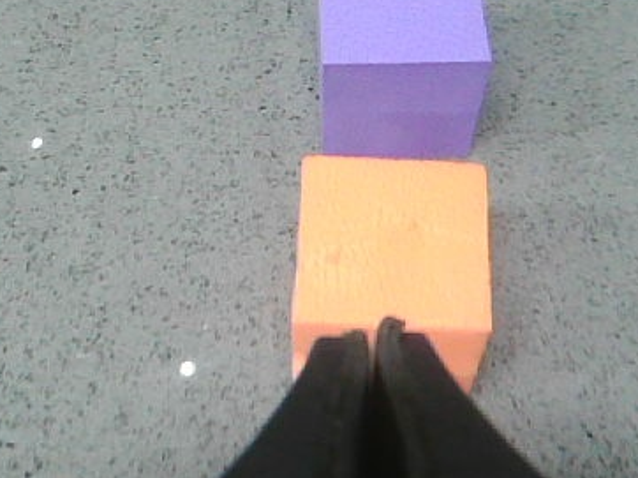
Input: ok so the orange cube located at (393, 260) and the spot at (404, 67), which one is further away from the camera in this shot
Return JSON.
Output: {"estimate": "spot at (404, 67)"}
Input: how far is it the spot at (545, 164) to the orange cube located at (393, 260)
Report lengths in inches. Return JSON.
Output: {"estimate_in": 4.8}
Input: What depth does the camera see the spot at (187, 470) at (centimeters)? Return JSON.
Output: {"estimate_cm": 29.2}
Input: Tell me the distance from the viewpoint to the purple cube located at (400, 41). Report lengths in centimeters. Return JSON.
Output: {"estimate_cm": 30.5}
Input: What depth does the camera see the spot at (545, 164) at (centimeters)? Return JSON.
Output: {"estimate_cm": 35.1}
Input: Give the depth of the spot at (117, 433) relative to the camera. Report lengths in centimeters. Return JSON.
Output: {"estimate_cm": 29.8}
